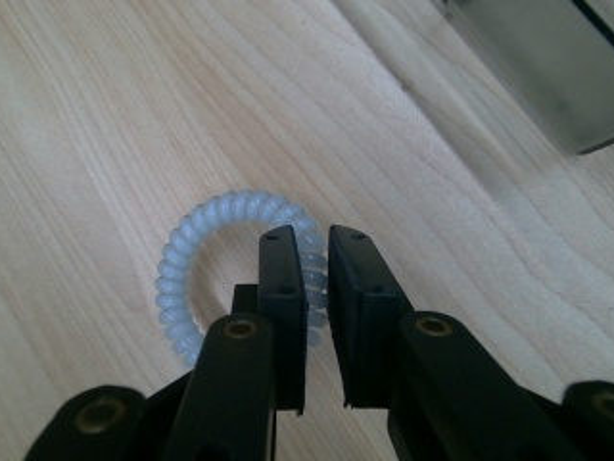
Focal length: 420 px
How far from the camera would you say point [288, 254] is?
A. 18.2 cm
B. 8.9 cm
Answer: B
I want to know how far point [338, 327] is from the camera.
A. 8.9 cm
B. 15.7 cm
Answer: A
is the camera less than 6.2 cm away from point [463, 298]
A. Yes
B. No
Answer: B
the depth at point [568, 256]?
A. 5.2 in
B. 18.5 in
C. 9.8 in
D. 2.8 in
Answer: A
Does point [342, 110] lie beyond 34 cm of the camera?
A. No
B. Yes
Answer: A
